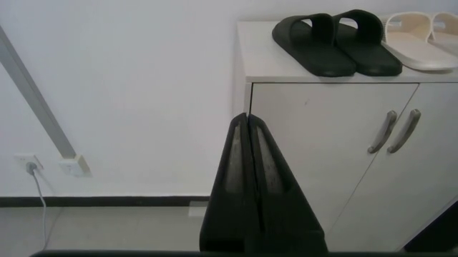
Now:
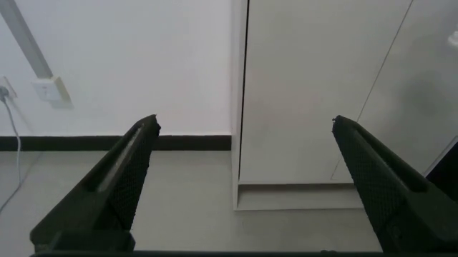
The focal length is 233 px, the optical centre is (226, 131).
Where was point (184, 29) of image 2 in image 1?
[191, 128]
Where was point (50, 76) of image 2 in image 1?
[74, 155]
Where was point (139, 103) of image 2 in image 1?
[150, 175]
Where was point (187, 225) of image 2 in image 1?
out of view
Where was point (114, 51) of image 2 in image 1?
[130, 141]
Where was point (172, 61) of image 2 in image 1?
[181, 149]
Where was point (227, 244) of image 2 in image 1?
out of view
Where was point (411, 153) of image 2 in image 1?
[374, 241]
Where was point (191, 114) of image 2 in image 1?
[195, 182]
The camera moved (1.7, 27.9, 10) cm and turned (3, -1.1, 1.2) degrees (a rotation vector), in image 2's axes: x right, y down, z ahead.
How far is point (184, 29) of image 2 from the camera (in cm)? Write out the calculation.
Match in image 1: (191, 128)
Lens distortion: small
Without the rotation = (191, 128) rotated by (-3, 1.1, -1.2) degrees = (196, 141)
Disparity in y = 141 - 29 = 112 px
Pixels from centre = 141 - 131 = 10 px
Depth = (focal length * move down - pixels from centre * move ahead) / disparity = (233 * 27.9 - 10 * 10) / 112 = (6500.7 - 100) / 112 = 6400.7 / 112 = 57.1 cm
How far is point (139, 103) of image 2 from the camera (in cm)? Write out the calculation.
Match in image 1: (150, 175)
Lens distortion: small
Without the rotation = (150, 175) rotated by (-3, 1.1, -1.2) degrees = (155, 189)
Disparity in y = 189 - 103 = 86 px
Pixels from centre = 189 - 131 = 58 px
Depth = (focal length * move down - pixels from centre * move ahead) / disparity = (233 * 27.9 - 58 * 10) / 86 = (6500.7 - 580) / 86 = 5920.7 / 86 = 68.8 cm
